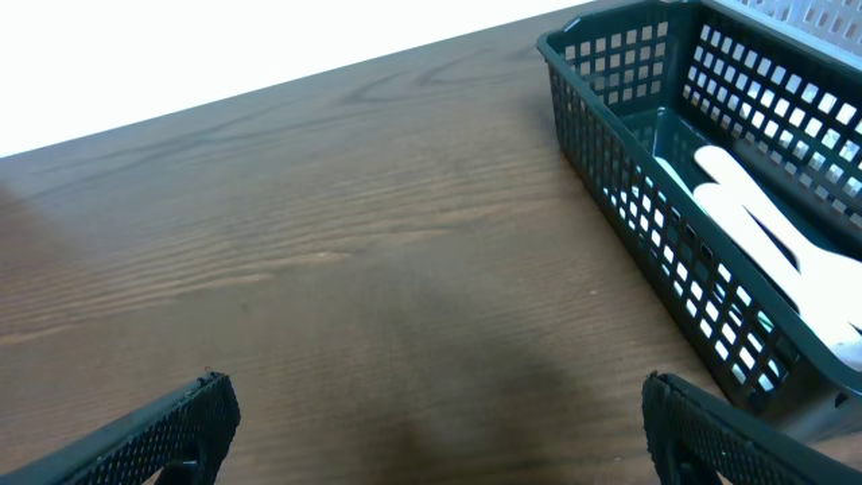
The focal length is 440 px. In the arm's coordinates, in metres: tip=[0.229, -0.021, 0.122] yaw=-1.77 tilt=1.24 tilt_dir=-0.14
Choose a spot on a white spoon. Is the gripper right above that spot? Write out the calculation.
White spoon: at (830, 271)
Going straight down, the gripper lands: below the picture
Error right in the picture ≈ 0.196 m
Error up in the picture ≈ 0.112 m
Picture right, in the arm's axes = (cos(yaw), sin(yaw)) = (cos(-1.77), sin(-1.77)) = (-0.198, -0.980)
Picture up, in the arm's axes = (-sin(yaw), cos(yaw)) = (0.980, -0.198)
Move = error right × picture right + error up × picture up = 0.196 × (-0.198, -0.980) + 0.112 × (0.980, -0.198) = (0.071, -0.214) m
Goal = tip + move = (0.229, -0.021) + (0.071, -0.214) = (0.300, -0.235) m
Distance to move = √(0.071² + (-0.214)²) = 0.225 m
Lined up (within 0.02 m)? 0.225 ≥ 0.02, so no
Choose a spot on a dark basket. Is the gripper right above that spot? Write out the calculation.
Dark basket: at (683, 76)
Going straight down, the gripper lands: below the picture
Error right in the picture ≈ 0.182 m
Error up in the picture ≈ 0.292 m
Picture right, in the arm's axes = (cos(yaw), sin(yaw)) = (cos(-1.77), sin(-1.77)) = (-0.198, -0.980)
Picture up, in the arm's axes = (-sin(yaw), cos(yaw)) = (0.980, -0.198)
Move = error right × picture right + error up × picture up = 0.182 × (-0.198, -0.980) + 0.292 × (0.980, -0.198) = (0.250, -0.236) m
Goal = tip + move = (0.229, -0.021) + (0.250, -0.236) = (0.479, -0.257) m
Distance to move = √(0.250² + (-0.236)²) = 0.344 m
Lined up (within 0.02 m)? 0.344 ≥ 0.02, so no
